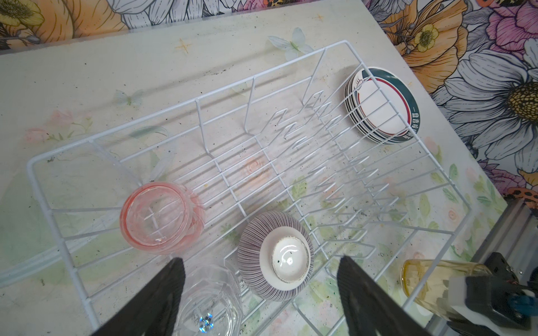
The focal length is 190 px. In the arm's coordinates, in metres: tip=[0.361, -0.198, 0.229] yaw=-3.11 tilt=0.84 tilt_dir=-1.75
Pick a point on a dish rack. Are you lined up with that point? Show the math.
Dish rack: at (262, 144)
Where the gripper would land if lowered straight down: (228, 248)
Error right in the picture ≈ 0.054 m
Error up in the picture ≈ 0.169 m
Picture right, in the arm's axes = (cos(yaw), sin(yaw)) = (cos(-3.11), sin(-3.11)) = (-1.000, -0.032)
Picture up, in the arm's axes = (-sin(yaw), cos(yaw)) = (0.032, -1.000)
Move = error right × picture right + error up × picture up = 0.054 × (-1.000, -0.032) + 0.169 × (0.032, -1.000) = (-0.049, -0.171) m
Goal = tip + move = (0.361, -0.198) + (-0.049, -0.171) = (0.312, -0.369) m
Distance to move = √((-0.049)² + (-0.171)²) = 0.178 m
Lined up (within 0.02 m)? 0.178 ≥ 0.02, so no
